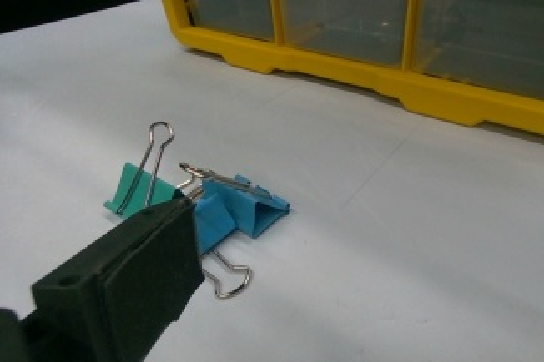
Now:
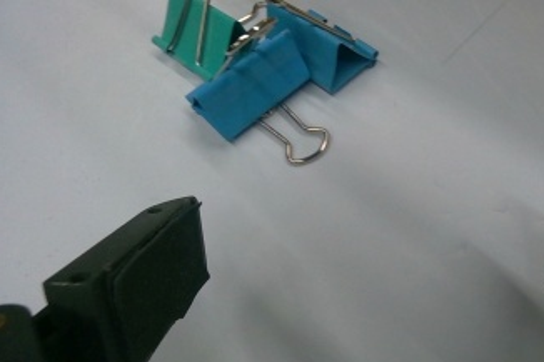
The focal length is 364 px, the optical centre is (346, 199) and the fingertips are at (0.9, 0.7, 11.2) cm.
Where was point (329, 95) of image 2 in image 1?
[252, 239]
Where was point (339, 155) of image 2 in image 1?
[259, 287]
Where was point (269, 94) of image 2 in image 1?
[202, 242]
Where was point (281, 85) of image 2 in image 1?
[212, 235]
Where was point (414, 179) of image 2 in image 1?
[321, 300]
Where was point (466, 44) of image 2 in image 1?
[358, 192]
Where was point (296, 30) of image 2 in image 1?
[223, 193]
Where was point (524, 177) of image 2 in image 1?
[406, 291]
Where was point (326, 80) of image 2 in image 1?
[248, 228]
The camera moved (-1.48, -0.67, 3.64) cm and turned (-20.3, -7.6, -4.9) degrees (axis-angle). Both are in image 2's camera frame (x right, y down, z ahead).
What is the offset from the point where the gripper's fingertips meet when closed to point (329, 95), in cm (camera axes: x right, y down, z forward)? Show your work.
Same point in image 1: (252, 239)
Lens distortion: small
Without the rotation = (252, 239) rotated by (20.3, 7.6, 4.9) degrees = (303, 102)
Parallax in x = 303 - 329 = -26 px
Pixels from centre = 303 - 346 = -43 px
Depth = (focal length × move right - pixels from centre × move ahead) / parallax = (364 × (-1.48) - (-43) × 3.64) / (-26) = (-538.72 - (-156.52)) / (-26) = -382.2 / (-26) = 14.7 cm
Right of the camera = (x - centre x) × depth / focal length = (329 - 346) × 14.7 / 364 = -0.7 cm
Down from the camera = (y - centre y) × depth / focal length = (95 - 199) × 14.7 / 364 = -4.2 cm
Offset = (right, down, depth) - fingertips = (-0.7, -4.2, 14.7) - (0.9, 0.7, 11.2) = (-1.6, -4.9, 3.5) cm
Is that point where the fingertips would close? no
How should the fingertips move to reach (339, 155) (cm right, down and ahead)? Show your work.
Same point in image 1: (259, 287)
Lens distortion: small
Without the rotation = (259, 287) rotated by (20.3, 7.6, 4.9) degrees = (309, 150)
Parallax in x = 309 - 339 = -30 px
Pixels from centre = 309 - 346 = -37 px
Depth = (focal length × move right - pixels from centre × move ahead) / parallax = (364 × (-1.48) - (-37) × 3.64) / (-30) = (-538.72 - (-134.68)) / (-30) = -404.04 / (-30) = 13.5 cm
Right of the camera = (x - centre x) × depth / focal length = (339 - 346) × 13.5 / 364 = -0.3 cm
Down from the camera = (y - centre y) × depth / focal length = (155 - 199) × 13.5 / 364 = -1.6 cm
Offset = (right, down, depth) - fingertips = (-0.3, -1.6, 13.5) - (0.9, 0.7, 11.2) = (-1.2, -2.3, 2.3) cm
Is that point where the fingertips would close? no
